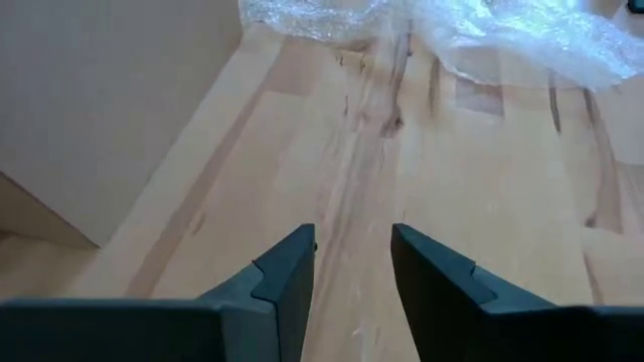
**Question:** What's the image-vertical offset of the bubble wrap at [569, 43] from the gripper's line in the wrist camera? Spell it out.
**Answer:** up: eighty millimetres

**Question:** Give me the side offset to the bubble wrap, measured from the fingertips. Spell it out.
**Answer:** right: two hundred sixty-one millimetres

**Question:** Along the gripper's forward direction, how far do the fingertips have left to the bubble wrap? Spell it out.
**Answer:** two hundred ninety-seven millimetres

